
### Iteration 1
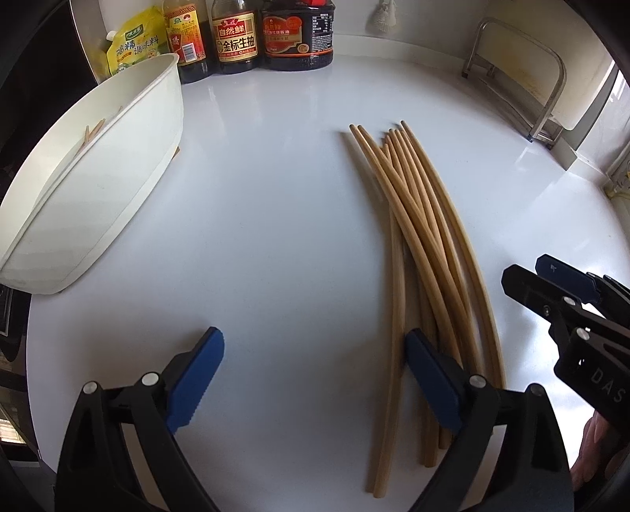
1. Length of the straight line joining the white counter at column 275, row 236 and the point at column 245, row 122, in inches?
5.3

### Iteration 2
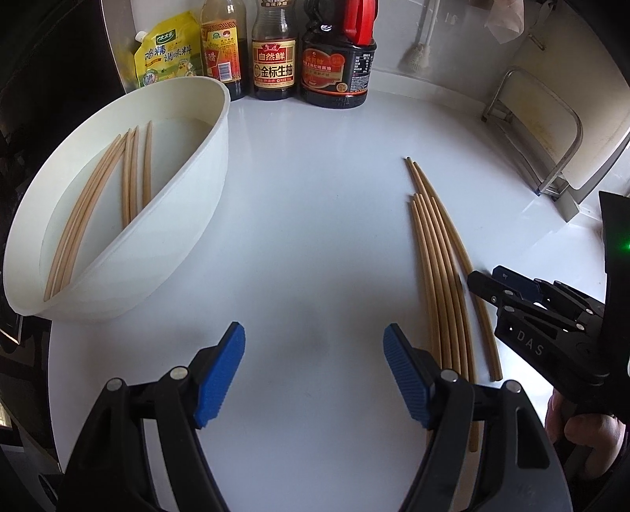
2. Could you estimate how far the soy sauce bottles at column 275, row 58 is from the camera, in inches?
9.0
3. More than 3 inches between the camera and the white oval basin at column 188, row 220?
Yep.
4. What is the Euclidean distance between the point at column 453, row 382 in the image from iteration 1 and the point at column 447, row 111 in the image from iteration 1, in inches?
11.8
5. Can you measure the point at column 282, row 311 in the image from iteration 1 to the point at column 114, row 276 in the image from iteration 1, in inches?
4.9
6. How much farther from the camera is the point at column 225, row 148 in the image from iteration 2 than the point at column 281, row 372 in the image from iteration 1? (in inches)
2.1
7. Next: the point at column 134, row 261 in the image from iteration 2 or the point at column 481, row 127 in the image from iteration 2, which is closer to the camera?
point at column 134, row 261 in the image from iteration 2
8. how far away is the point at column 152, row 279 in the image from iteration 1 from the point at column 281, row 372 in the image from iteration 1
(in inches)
3.8
